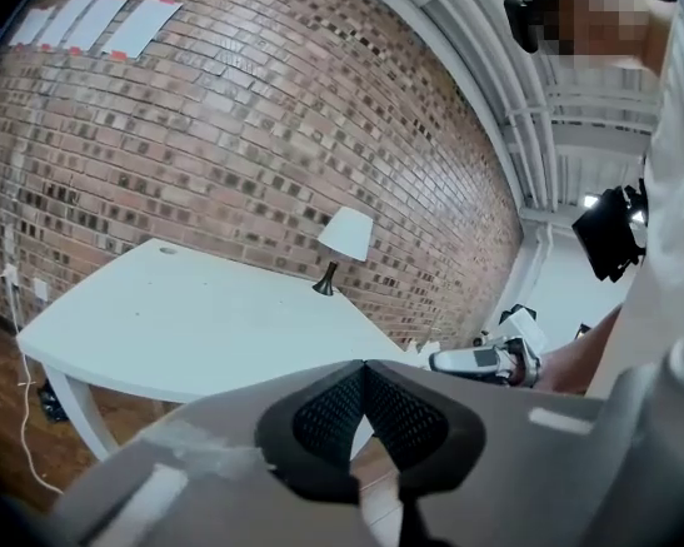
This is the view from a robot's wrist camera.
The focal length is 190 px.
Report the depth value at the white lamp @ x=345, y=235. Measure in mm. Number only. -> 699
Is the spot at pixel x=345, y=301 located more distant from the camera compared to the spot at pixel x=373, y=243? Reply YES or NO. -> NO
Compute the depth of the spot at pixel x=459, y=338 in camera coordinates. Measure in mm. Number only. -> 2160
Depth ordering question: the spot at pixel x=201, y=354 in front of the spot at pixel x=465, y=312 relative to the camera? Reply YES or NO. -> YES
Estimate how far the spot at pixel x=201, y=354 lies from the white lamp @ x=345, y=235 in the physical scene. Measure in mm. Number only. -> 571
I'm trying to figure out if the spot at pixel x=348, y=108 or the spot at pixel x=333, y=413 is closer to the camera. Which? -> spot at pixel x=333, y=413
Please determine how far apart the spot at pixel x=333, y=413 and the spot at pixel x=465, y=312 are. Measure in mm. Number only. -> 2399
